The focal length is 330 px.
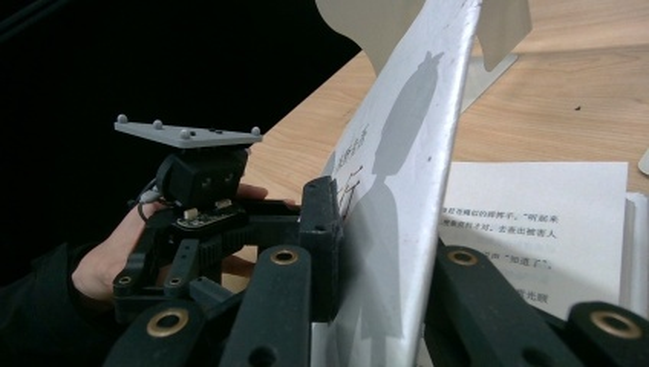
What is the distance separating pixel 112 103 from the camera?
70.8 cm

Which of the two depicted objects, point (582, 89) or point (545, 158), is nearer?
point (545, 158)

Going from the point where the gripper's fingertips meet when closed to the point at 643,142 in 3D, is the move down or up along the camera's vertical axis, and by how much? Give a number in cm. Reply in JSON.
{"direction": "up", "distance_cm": 3.0}

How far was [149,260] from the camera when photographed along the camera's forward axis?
0.556ft

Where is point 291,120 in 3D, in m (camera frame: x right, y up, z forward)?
(-0.052, 0.101, 0.534)

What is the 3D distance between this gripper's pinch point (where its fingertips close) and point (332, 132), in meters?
0.32

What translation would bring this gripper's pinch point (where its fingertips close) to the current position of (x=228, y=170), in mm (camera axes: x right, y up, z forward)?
(-71, 15, 106)

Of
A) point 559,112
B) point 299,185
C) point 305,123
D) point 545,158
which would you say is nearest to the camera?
point 545,158

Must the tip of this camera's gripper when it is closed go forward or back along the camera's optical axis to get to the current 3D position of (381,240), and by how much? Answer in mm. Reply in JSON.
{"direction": "back", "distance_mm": 35}

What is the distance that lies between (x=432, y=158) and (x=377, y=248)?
2.5 centimetres

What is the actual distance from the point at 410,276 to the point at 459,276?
1.3 centimetres

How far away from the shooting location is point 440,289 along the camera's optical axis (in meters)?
0.07

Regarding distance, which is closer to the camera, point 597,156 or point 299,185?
point 597,156

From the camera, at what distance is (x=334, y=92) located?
1.704 feet

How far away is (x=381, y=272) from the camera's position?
72 millimetres

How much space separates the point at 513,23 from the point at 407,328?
318 mm

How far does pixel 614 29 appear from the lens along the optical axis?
0.924ft

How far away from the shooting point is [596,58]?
266mm

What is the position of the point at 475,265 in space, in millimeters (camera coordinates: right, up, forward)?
(32, -18, 71)

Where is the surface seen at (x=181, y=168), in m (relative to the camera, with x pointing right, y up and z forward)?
(-0.086, 0.008, 0.200)

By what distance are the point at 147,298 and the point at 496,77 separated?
1.100 ft

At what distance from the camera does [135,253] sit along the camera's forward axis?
17.0 cm

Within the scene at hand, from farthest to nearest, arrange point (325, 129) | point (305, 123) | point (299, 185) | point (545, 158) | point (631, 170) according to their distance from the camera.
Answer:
point (305, 123), point (325, 129), point (299, 185), point (545, 158), point (631, 170)

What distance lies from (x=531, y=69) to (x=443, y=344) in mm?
315

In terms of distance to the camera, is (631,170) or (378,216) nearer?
(378,216)

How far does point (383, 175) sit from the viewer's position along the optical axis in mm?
92
